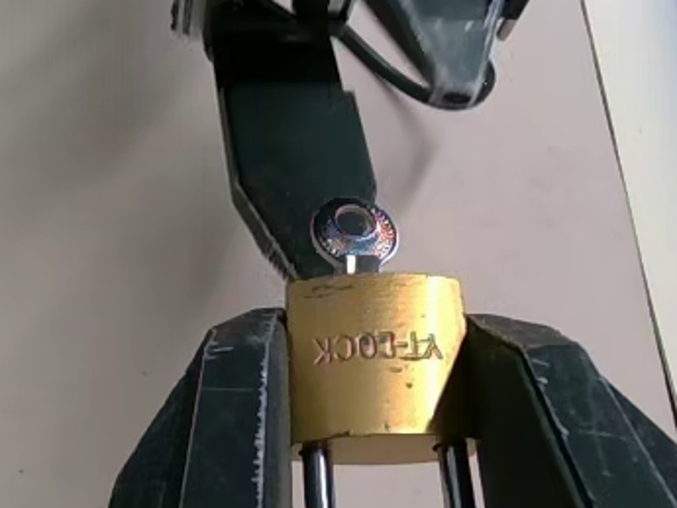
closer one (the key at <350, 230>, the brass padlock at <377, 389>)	The brass padlock
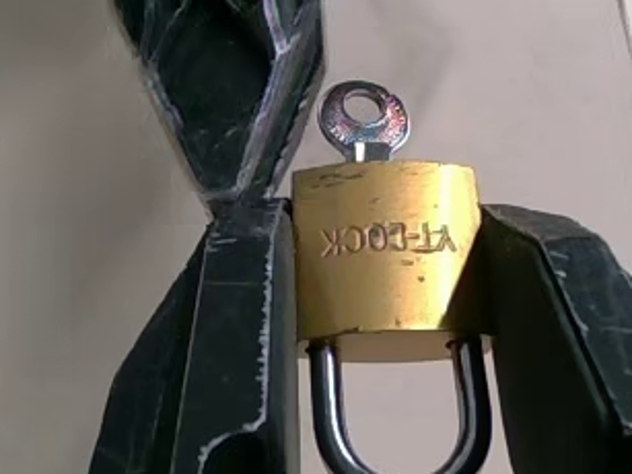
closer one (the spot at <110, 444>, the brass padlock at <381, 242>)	The spot at <110, 444>
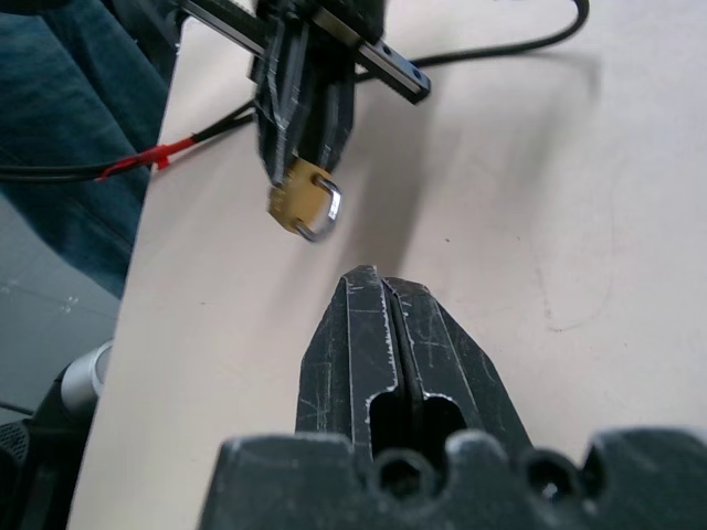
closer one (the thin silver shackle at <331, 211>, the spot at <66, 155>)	The thin silver shackle at <331, 211>
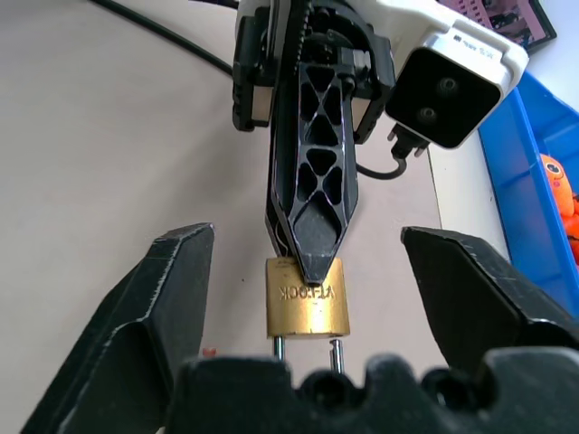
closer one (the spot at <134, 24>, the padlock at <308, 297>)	The padlock at <308, 297>
